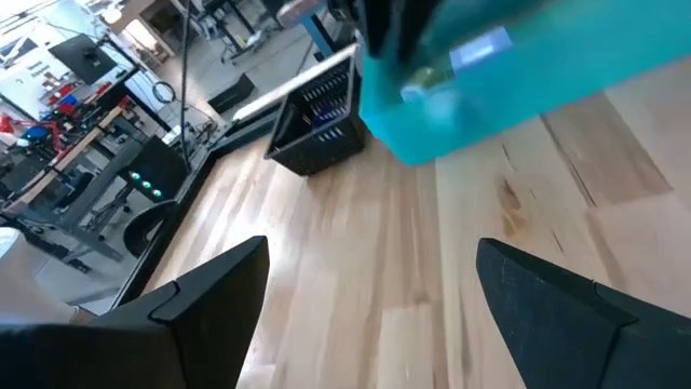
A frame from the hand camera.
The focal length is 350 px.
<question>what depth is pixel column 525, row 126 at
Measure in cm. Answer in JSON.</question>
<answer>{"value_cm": 27.8}</answer>
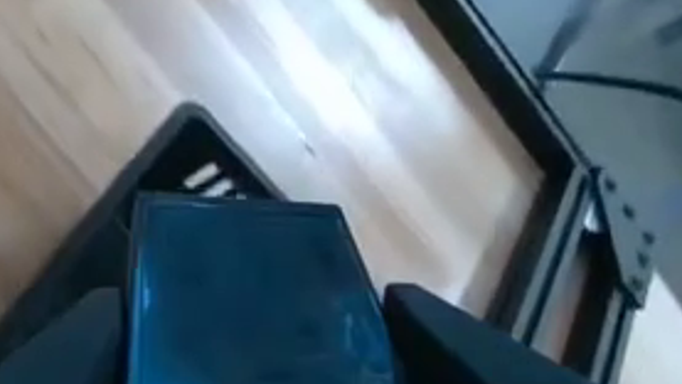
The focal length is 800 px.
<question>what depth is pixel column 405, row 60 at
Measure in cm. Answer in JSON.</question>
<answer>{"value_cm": 42.3}</answer>
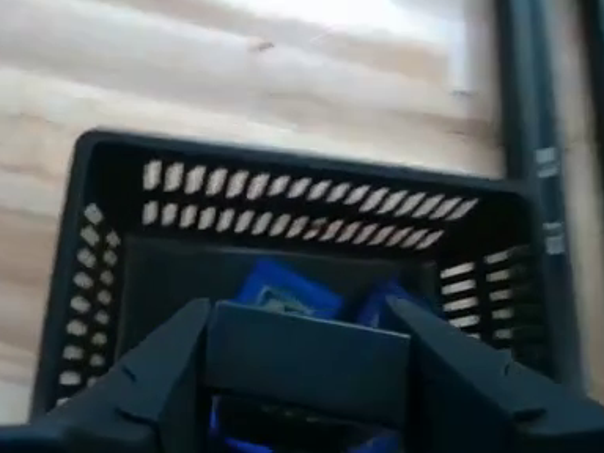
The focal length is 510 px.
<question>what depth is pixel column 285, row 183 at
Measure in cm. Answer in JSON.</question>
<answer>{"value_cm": 16.6}</answer>
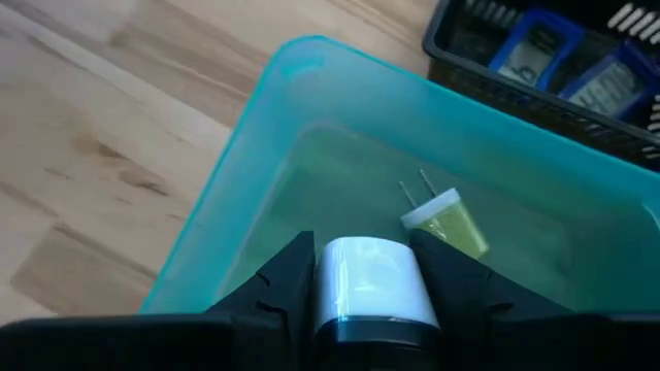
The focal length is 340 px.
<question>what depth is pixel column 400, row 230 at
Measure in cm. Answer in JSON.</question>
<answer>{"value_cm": 18.6}</answer>
